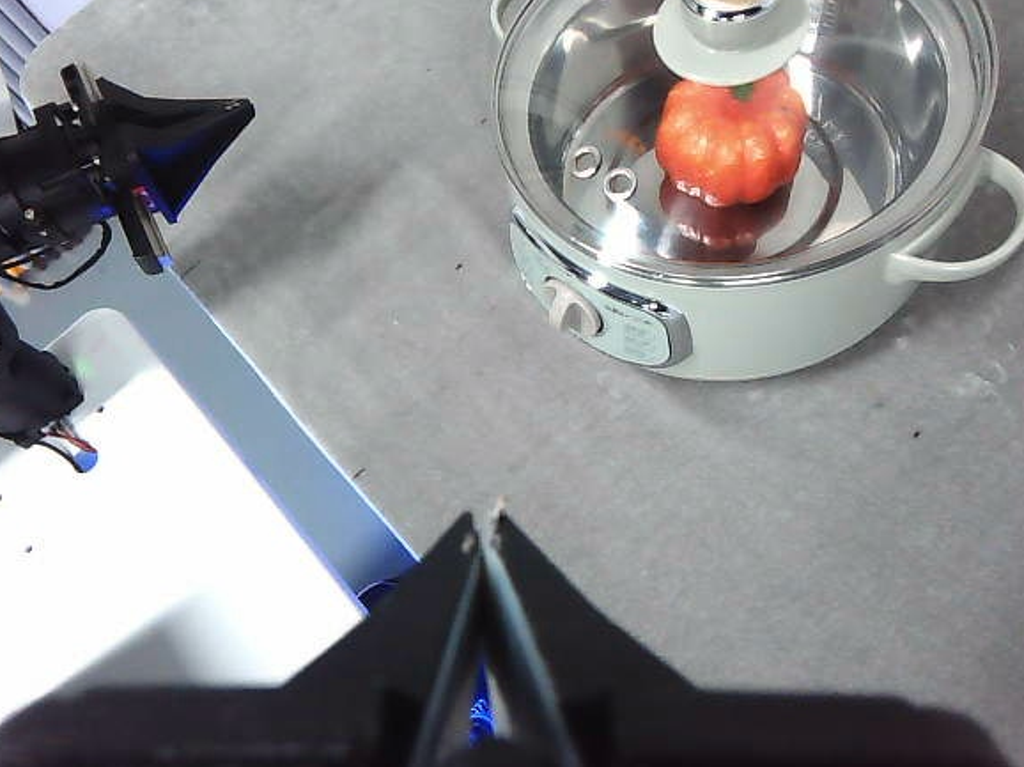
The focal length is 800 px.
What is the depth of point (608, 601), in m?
0.45
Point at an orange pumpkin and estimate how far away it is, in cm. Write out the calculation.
Location: (727, 142)
Opposite edges: (655, 149), (803, 133)
Span in pixels = √((803 - 655)² + (149 - 133)²) = 149 px
Actual span ≈ 7.7 cm
Distance from the camera = focal length × actual span / span in pixels = 800 × 7.7 / 149 = 41.3 cm
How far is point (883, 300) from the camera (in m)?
0.41
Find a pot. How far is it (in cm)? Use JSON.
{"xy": [892, 71], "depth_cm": 43.2}
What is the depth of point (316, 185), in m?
0.61
